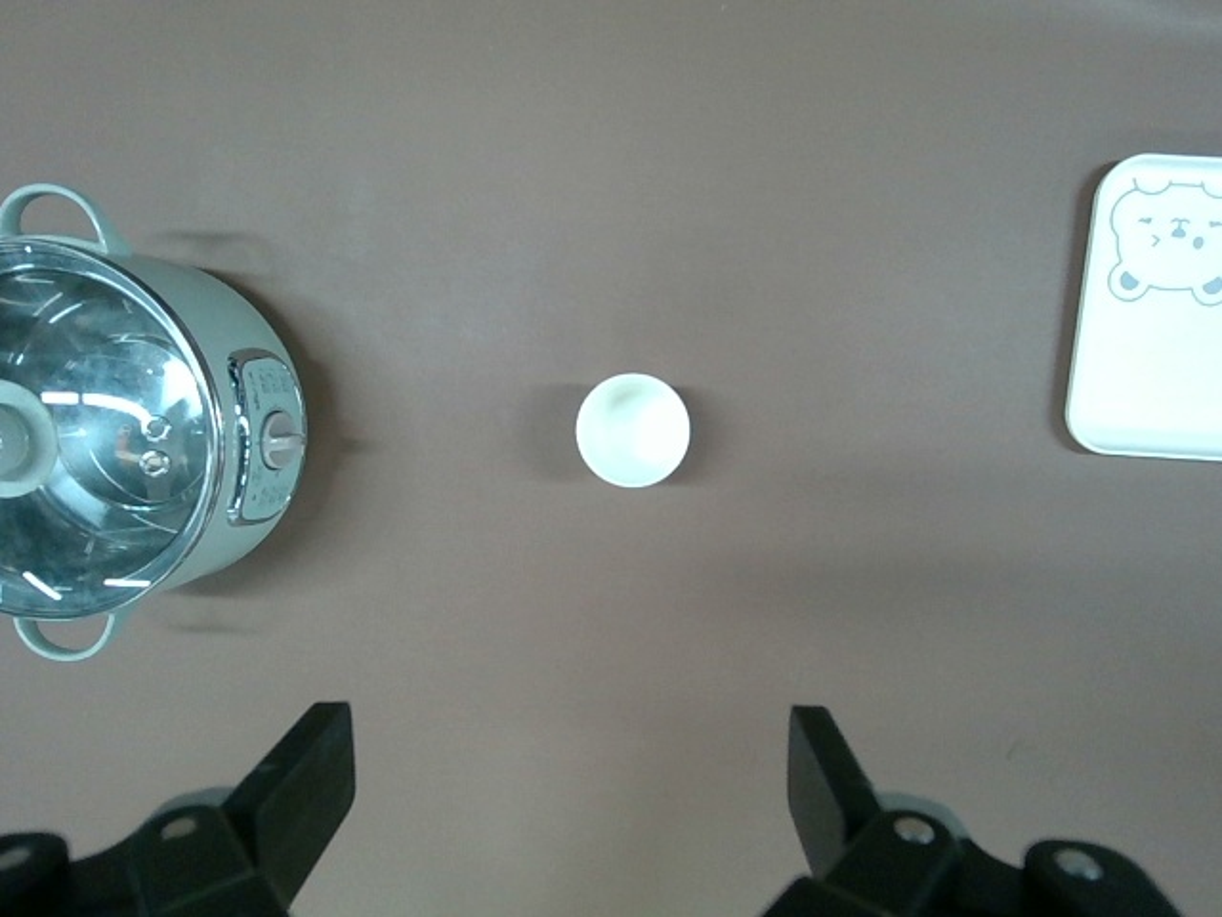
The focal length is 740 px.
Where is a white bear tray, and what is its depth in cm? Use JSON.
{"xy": [1152, 384], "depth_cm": 56.0}
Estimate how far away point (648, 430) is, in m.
0.502
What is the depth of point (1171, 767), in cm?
60.3
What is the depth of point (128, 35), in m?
0.564
